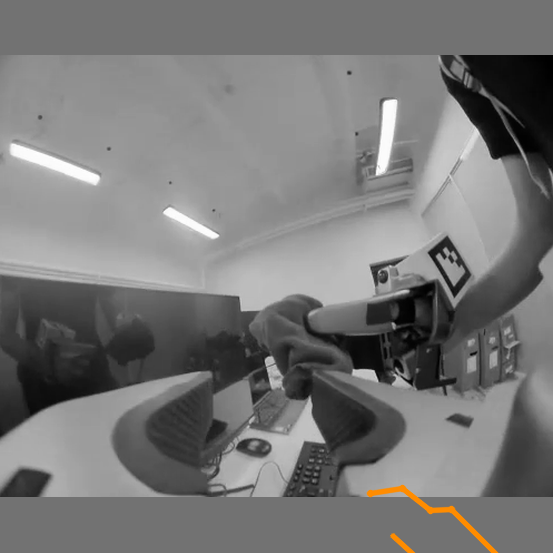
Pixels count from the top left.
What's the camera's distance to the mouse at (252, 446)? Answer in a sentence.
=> The distance between the lens and the mouse at (252, 446) is 1.2 feet.
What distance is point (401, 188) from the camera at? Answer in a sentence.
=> The camera's distance to point (401, 188) comes out to 9.7 feet.
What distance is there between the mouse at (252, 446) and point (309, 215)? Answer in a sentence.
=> The segment joining the mouse at (252, 446) and point (309, 215) has a length of 12.6 feet.
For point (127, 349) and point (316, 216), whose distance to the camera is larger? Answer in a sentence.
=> Of the two, point (127, 349) and point (316, 216), the farther is point (316, 216).
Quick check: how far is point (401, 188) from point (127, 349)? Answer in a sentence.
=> The segment joining point (401, 188) and point (127, 349) has a length of 14.6 feet.
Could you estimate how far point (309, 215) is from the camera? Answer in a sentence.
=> The photo places point (309, 215) at a depth of 11.9 feet.
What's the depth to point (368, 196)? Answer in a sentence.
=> The z-distance from the camera to point (368, 196) is 10.4 feet.
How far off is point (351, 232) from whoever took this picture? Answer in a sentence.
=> From where the picture was taken, point (351, 232) is about 11.1 feet away.
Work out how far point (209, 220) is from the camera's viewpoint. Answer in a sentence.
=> The photo places point (209, 220) at a depth of 10.7 feet.
